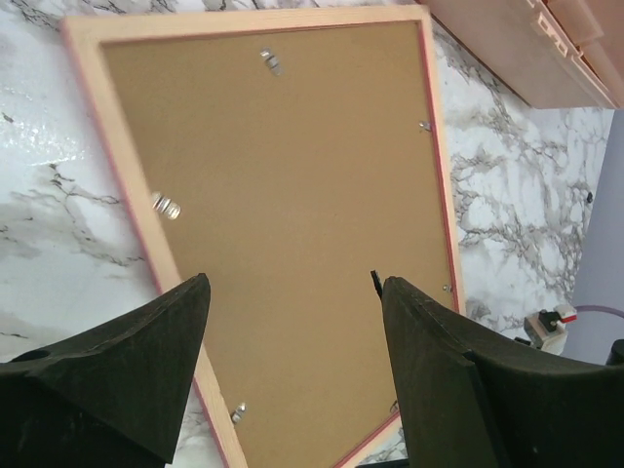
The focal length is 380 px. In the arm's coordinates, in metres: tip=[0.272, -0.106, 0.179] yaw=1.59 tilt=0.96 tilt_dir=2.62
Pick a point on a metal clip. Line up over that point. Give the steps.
Metal clip: at (271, 60)
Where the gripper would land: (174, 248)
Error right in the picture ≈ 0.081 m
Error up in the picture ≈ 0.147 m
Picture right, in the arm's axes = (cos(yaw), sin(yaw)) = (cos(1.59), sin(1.59)) = (-0.019, 1.000)
Picture up, in the arm's axes = (-sin(yaw), cos(yaw)) = (-1.000, -0.019)
Move = error right · picture right + error up · picture up = 0.081 · (-0.019, 1.000) + 0.147 · (-1.000, -0.019) = (-0.149, 0.078) m
New position = tip + move = (0.272, -0.106) + (-0.149, 0.078) = (0.123, -0.028) m
Length of the move = √((-0.149)² + 0.078²) = 0.168 m
Lined up already (within 0.02 m)? 0.168 ≥ 0.02, so no
